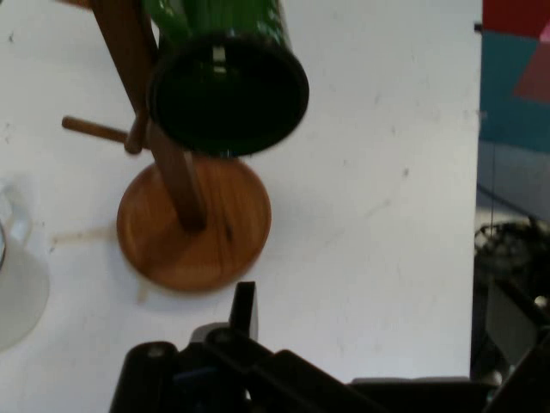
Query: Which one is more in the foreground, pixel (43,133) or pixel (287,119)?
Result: pixel (287,119)
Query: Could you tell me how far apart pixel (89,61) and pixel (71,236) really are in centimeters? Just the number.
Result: 23.4
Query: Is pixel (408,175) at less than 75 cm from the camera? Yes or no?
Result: Yes
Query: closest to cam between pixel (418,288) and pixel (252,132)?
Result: pixel (252,132)
